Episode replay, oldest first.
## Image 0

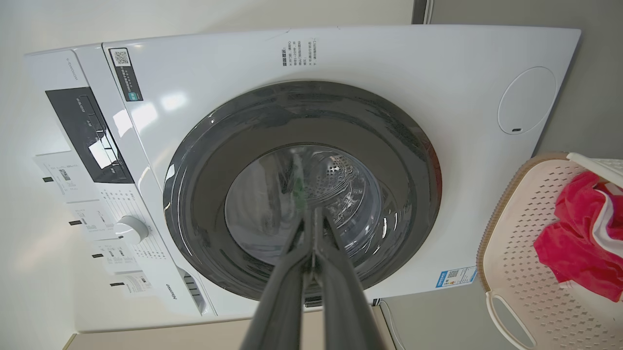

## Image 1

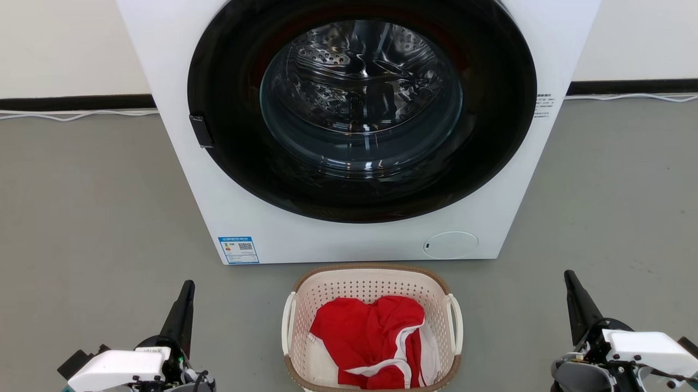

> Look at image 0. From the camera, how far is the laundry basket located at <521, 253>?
Looking through the camera, the laundry basket located at <521, 253> is about 47.4 cm away.
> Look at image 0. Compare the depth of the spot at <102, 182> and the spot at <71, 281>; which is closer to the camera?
The nearer to the camera, of the spot at <102, 182> and the spot at <71, 281>, is the spot at <102, 182>.
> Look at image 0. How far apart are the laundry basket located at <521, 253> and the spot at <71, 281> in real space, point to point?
The actual distance between the laundry basket located at <521, 253> and the spot at <71, 281> is close to 118.2 cm.
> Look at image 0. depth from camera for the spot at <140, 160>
From the look of it, the spot at <140, 160> is 45.3 cm from the camera.
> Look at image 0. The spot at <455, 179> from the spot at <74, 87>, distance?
The distance of the spot at <455, 179> from the spot at <74, 87> is about 75.2 cm.
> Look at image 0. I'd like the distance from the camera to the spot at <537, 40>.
Along the camera's viewing axis, the spot at <537, 40> is 39.0 cm out.
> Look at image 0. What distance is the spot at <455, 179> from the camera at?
The estimated depth of the spot at <455, 179> from the camera is 51.1 cm.
